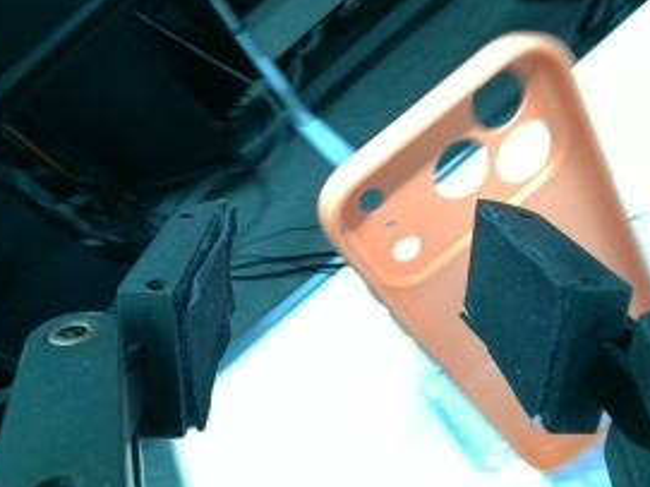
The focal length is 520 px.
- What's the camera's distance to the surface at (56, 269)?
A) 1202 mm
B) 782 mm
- A) 1202 mm
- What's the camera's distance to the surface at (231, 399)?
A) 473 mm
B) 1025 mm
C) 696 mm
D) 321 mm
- D) 321 mm
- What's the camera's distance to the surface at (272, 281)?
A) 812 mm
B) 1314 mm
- B) 1314 mm
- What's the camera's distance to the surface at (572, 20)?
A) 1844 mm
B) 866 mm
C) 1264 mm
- C) 1264 mm
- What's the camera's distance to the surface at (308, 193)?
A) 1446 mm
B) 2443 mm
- A) 1446 mm
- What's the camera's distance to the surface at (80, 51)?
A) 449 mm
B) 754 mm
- B) 754 mm
